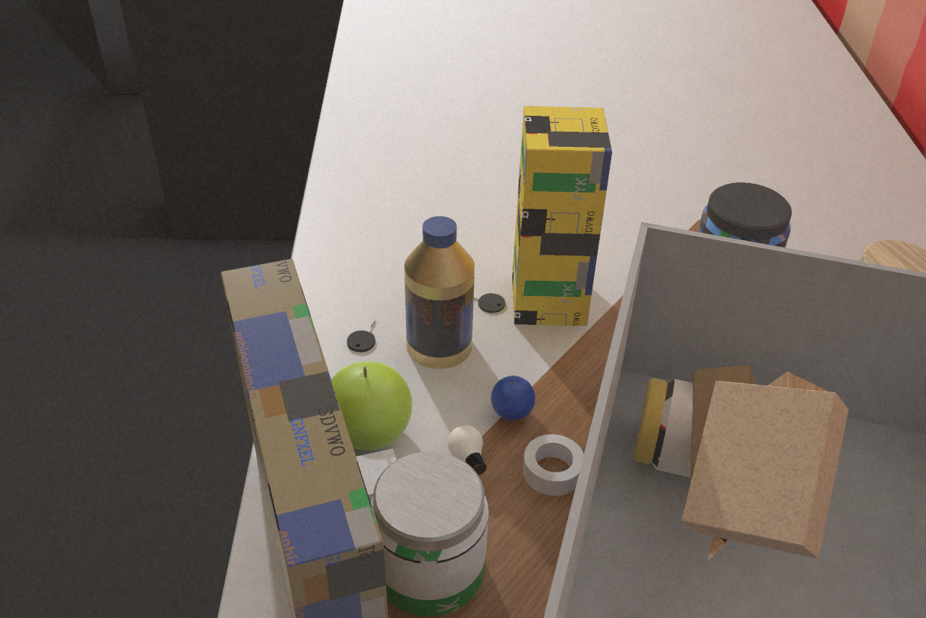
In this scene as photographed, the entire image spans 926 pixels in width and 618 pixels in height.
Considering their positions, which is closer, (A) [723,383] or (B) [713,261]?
(A) [723,383]

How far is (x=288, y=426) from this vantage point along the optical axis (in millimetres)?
560

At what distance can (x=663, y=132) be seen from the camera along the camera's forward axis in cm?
122.4

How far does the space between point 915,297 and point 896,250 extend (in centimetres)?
6.0

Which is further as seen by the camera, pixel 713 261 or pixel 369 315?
pixel 369 315

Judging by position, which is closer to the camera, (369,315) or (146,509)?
(369,315)

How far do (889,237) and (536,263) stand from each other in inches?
17.79

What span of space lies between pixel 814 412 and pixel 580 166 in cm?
30.1

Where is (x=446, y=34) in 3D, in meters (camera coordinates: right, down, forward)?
(-0.025, -0.422, 1.432)

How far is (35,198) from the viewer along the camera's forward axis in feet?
7.384

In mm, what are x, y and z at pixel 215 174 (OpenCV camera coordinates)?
(-537, -292, 2025)

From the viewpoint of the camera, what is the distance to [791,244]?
41.13 inches

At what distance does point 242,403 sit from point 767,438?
1292 millimetres

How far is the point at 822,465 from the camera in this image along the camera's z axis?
60.6 cm

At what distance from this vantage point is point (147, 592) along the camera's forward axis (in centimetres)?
145.7

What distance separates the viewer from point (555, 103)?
127.5cm

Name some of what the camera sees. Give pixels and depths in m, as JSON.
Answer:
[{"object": "key", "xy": [362, 338], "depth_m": 0.910}, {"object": "jar", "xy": [431, 532], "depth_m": 0.631}]

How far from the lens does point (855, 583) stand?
0.714 m
